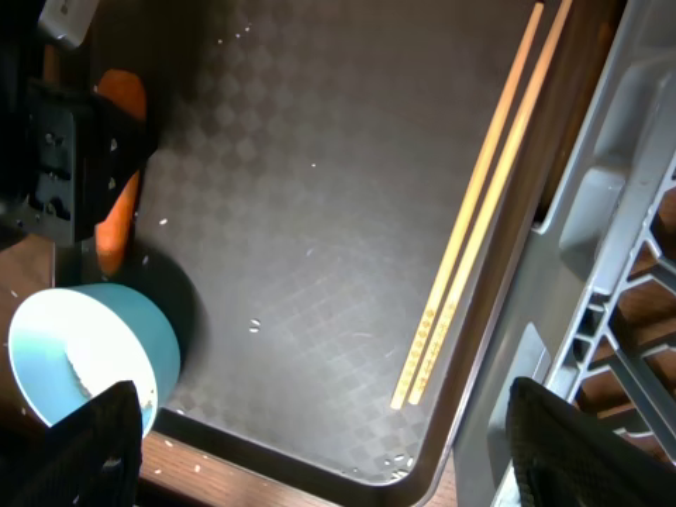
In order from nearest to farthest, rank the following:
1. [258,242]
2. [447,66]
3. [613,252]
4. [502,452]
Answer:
[502,452], [613,252], [447,66], [258,242]

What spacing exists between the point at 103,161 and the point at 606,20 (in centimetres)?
25.1

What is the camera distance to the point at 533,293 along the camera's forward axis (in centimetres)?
21.3

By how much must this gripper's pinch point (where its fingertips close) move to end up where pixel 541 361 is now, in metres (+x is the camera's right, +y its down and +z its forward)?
(0.089, 0.012, 0.103)

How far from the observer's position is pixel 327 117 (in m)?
0.262

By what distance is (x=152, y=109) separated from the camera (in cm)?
28.9

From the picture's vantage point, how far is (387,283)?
0.912ft

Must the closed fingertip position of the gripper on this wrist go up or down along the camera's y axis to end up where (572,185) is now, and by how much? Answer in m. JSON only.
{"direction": "up", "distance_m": 0.064}

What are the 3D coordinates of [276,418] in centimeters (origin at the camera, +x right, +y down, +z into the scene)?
(-4.4, 11.8, 32.6)

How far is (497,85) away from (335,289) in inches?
5.81

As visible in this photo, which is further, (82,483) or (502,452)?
(502,452)

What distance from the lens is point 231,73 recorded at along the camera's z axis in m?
0.270

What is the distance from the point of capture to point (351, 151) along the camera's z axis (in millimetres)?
263

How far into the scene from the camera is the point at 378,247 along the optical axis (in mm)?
274

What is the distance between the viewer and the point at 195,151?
28.8 cm

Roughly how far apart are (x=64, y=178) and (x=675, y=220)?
296 mm

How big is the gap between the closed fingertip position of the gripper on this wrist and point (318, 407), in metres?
0.231

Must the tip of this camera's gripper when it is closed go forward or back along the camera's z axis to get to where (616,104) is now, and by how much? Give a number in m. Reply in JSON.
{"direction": "forward", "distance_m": 0.082}

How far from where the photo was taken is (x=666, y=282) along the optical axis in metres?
0.215

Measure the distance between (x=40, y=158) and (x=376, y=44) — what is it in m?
0.175

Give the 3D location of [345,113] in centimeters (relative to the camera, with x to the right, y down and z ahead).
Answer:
(0.4, -7.9, 25.8)

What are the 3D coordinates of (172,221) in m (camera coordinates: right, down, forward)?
(-0.111, -0.021, 0.306)

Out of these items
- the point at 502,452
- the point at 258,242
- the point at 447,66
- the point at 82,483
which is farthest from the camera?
the point at 258,242

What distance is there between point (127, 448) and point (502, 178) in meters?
0.218

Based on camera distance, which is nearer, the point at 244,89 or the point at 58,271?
the point at 244,89

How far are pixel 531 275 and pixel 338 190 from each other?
116mm

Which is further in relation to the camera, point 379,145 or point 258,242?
point 258,242
